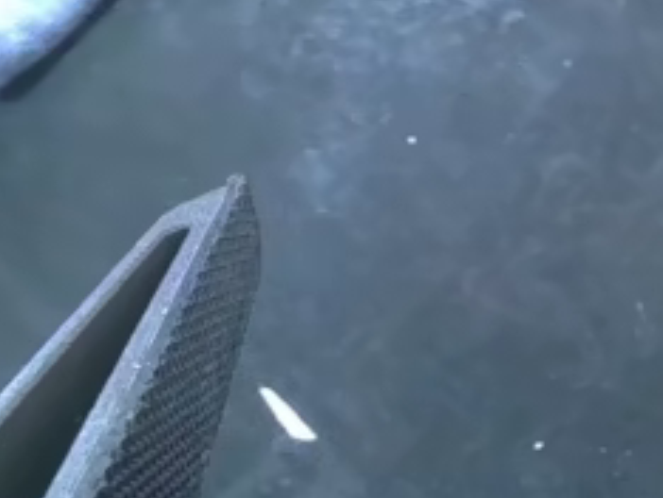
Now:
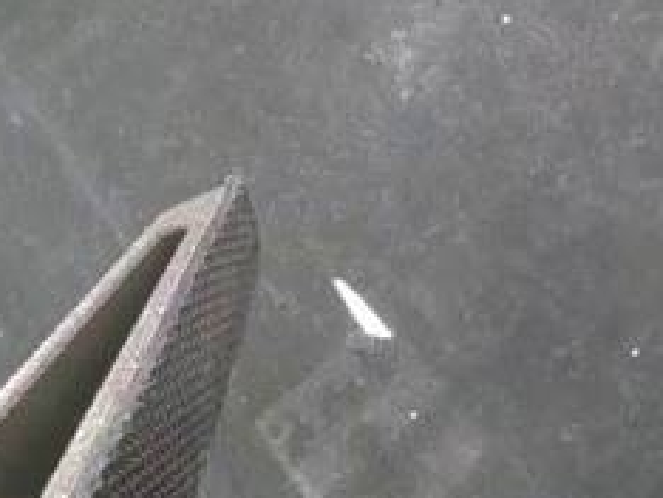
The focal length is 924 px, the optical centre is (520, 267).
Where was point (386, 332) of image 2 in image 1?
[311, 435]
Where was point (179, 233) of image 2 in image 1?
on the gripper
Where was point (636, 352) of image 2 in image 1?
[537, 446]
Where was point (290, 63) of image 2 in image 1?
[214, 183]
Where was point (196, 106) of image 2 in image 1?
[127, 225]
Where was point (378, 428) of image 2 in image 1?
out of view
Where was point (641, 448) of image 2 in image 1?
out of view
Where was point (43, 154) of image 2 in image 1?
out of view
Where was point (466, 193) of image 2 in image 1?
[379, 302]
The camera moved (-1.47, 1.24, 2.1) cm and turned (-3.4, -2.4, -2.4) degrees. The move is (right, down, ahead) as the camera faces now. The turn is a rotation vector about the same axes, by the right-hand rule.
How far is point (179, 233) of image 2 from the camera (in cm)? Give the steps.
Same point in image 1: it moves with the camera, so can't triangulate
Depth ≈ 12.1 cm
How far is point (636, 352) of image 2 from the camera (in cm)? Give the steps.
Same point in image 1: (537, 446)
Lens distortion: small
Without the rotation = (537, 446) rotated by (3.4, 2.4, 2.4) degrees = (569, 391)
Disparity in x = 569 - 636 = -67 px
Pixels from centre = 569 - 520 = 49 px
Depth = (focal length × move right - pixels from centre × move ahead) / disparity = (924 × (-1.47) - 49 × 2.1) / (-67) = (-1358.28 - 102.9) / (-67) = -1461.18 / (-67) = 21.8 cm
